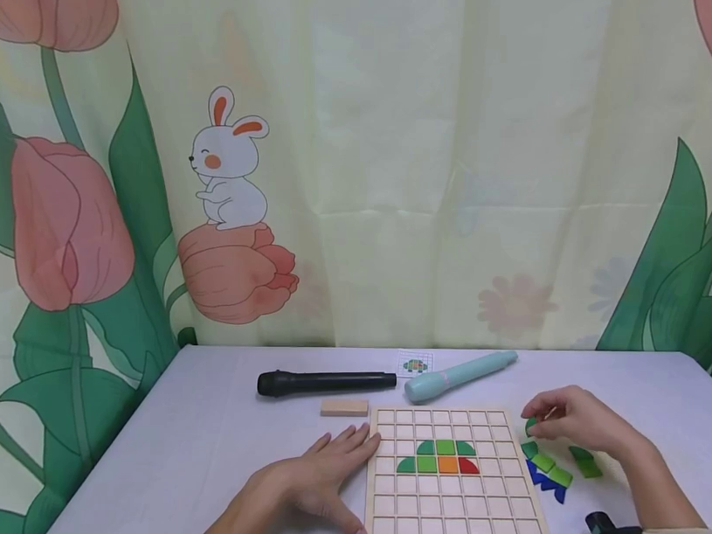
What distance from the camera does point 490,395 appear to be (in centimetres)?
68.1

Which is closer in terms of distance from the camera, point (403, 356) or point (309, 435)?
point (309, 435)

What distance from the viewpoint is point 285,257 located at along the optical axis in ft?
2.510

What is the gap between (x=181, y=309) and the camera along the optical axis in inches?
33.31

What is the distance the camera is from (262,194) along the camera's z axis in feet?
2.298

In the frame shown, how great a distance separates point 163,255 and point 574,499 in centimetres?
78.5

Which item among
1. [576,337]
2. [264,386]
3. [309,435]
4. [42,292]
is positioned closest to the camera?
[42,292]

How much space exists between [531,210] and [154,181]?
643 mm

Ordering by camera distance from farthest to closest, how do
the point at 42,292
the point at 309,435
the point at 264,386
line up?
the point at 264,386 > the point at 309,435 > the point at 42,292

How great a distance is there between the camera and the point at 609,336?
76.7 cm

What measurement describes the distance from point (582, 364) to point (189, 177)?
775 millimetres

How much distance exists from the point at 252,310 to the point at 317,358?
16.9cm

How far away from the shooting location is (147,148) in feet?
2.266

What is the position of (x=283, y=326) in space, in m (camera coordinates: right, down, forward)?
(-0.148, 0.134, 0.847)

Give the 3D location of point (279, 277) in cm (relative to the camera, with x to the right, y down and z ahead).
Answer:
(-14.5, 2.1, 78.7)

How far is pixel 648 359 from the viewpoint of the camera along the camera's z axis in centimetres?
73.3

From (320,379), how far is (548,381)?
1.309ft

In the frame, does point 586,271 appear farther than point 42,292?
Yes

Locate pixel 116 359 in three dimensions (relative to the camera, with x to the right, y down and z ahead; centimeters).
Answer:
(-39.4, 16.8, 70.0)

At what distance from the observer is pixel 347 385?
711 millimetres

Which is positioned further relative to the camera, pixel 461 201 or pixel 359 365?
pixel 359 365

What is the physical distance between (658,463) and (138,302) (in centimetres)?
78.9

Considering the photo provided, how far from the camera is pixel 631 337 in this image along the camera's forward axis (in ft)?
2.485
